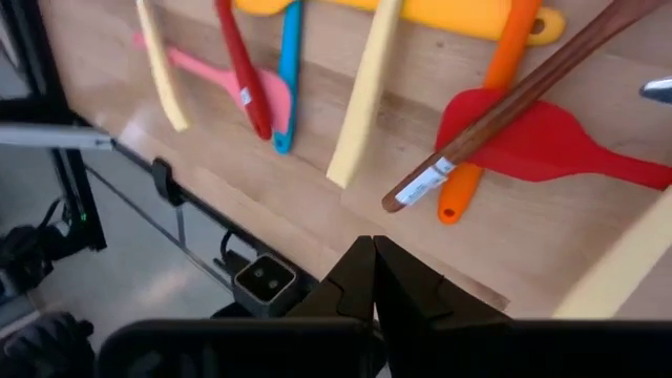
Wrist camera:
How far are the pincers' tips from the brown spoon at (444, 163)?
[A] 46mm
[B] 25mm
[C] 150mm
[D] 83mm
[D] 83mm
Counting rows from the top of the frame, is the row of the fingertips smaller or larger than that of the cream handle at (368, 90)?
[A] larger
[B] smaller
[A] larger
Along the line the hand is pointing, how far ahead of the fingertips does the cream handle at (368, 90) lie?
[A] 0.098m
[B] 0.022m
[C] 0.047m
[A] 0.098m
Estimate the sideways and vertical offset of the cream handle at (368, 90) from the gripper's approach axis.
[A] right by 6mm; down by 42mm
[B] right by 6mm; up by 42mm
[B] right by 6mm; up by 42mm
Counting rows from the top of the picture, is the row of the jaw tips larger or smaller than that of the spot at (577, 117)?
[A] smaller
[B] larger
[B] larger
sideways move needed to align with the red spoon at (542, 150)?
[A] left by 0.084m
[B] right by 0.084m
[B] right by 0.084m
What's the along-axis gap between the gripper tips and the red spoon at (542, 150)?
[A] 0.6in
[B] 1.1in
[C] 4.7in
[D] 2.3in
[D] 2.3in
